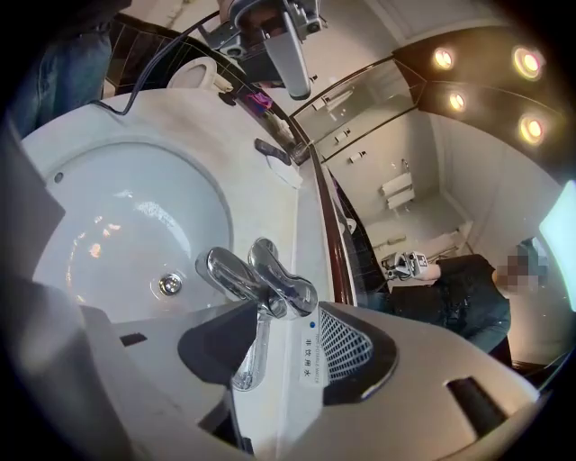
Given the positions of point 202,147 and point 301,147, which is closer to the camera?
point 202,147

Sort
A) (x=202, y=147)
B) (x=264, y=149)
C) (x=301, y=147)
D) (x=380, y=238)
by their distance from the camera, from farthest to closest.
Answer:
(x=380, y=238) → (x=301, y=147) → (x=264, y=149) → (x=202, y=147)

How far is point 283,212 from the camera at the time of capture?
405mm

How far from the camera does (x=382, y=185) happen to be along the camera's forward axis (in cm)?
131.8

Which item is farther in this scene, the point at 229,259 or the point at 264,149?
the point at 264,149

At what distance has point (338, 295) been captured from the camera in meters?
0.21

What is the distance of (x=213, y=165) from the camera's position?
264mm

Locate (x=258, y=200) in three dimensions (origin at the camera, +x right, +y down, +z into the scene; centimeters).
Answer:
(-7.8, -8.5, 33.9)

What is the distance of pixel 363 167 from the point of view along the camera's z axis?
1232 millimetres

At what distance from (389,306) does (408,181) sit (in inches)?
54.45

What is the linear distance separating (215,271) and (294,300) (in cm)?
8.5

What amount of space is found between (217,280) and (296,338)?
0.662 feet

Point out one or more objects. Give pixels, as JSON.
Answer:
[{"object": "lever", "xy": [286, 282]}, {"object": "basin", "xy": [109, 226]}]

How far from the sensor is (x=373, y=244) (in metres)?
1.61

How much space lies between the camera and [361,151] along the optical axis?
112.0 cm

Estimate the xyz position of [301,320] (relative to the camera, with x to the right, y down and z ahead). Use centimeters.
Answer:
(2.2, 16.6, 23.0)

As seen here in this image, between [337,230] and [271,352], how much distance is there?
27.9 centimetres

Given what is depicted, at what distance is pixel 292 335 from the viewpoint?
0.723ft
